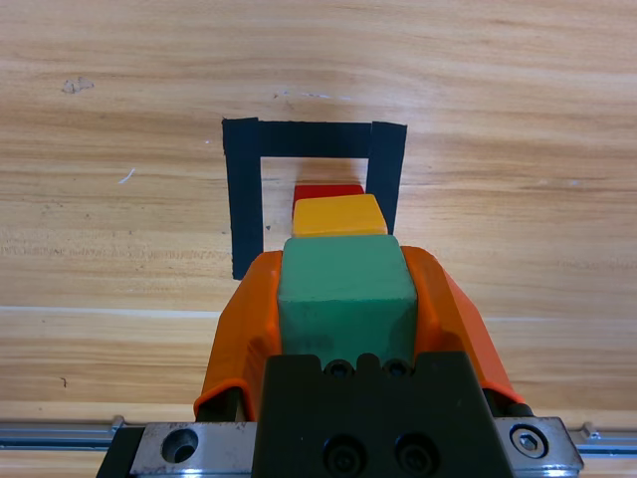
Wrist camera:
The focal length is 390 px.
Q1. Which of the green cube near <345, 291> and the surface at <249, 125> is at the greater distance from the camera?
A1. The surface at <249, 125>

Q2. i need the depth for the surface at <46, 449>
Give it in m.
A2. Roughly 0.312 metres

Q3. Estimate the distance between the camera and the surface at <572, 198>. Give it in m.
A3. Roughly 0.238 metres

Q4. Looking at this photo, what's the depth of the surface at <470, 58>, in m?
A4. Roughly 0.203 metres

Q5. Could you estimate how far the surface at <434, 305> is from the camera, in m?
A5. Roughly 0.107 metres

